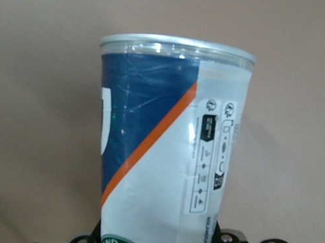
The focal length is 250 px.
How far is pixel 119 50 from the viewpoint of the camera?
0.289 feet

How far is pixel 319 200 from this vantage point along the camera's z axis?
8.67 inches

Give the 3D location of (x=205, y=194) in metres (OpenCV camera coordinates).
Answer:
(0.016, 0.028, 0.094)

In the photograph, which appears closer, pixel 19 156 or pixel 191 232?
pixel 191 232

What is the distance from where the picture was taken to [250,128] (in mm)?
221

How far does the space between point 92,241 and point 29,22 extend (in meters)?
0.198

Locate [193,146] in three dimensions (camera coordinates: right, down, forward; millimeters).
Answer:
(11, 9, 89)

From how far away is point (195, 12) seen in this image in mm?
219

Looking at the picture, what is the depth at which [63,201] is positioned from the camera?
230 millimetres

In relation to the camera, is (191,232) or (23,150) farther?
(23,150)

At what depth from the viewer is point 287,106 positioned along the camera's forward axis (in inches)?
8.61

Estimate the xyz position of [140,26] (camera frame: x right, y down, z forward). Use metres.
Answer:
(-0.018, -0.083, 0.222)

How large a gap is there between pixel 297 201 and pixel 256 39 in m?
0.151

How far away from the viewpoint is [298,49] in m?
0.217

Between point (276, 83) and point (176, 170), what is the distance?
6.66 inches

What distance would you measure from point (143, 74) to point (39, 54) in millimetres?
179

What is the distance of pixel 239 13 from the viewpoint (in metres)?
0.218

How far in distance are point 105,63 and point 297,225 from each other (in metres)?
0.225

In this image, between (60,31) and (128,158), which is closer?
(128,158)

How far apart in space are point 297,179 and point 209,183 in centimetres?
16.6

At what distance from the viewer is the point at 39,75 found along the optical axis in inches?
8.94
